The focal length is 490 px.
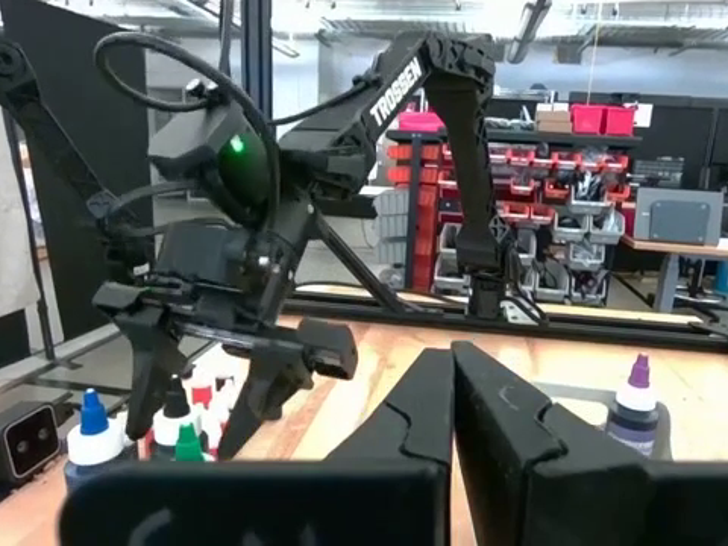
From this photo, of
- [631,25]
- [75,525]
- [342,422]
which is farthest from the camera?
[631,25]

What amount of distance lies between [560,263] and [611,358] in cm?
165.3

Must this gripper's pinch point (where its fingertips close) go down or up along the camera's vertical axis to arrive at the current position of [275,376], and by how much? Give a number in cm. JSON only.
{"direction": "down", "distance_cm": 4.7}

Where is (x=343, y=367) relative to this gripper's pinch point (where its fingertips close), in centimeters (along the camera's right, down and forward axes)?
(-3.2, 4.5, 22.5)

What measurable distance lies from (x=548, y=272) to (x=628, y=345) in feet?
5.314

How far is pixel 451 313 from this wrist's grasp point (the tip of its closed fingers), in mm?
683

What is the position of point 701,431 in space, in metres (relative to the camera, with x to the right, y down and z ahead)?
(0.342, 0.161, 0.468)

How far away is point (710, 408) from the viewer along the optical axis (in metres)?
0.515

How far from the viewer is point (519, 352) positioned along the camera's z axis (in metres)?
0.659

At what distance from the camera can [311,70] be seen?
16.492 ft

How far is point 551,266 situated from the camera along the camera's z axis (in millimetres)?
2221

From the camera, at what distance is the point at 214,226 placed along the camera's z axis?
1.045 feet

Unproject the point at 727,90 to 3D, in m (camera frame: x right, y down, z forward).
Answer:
(3.259, -1.644, 4.135)

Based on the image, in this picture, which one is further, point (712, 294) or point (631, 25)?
point (631, 25)

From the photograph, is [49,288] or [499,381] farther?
[49,288]

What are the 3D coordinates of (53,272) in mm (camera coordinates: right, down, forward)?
(-1533, -4, 2551)

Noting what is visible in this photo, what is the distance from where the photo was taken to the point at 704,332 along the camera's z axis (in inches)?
27.39

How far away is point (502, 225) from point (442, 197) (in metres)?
1.764

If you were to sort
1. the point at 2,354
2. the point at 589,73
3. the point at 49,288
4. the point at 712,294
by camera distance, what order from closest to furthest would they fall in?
the point at 2,354 → the point at 49,288 → the point at 712,294 → the point at 589,73

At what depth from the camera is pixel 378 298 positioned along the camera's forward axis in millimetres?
762

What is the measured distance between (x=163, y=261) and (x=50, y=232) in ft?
8.529

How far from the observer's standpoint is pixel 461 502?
0.373 meters

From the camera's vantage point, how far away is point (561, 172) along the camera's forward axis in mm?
2101

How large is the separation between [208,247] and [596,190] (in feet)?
6.944

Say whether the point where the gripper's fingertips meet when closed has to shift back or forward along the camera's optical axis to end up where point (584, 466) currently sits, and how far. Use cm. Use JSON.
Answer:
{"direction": "back", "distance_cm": 5.3}

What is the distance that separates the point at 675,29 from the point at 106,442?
17.227 ft

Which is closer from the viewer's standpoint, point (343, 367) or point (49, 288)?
point (343, 367)
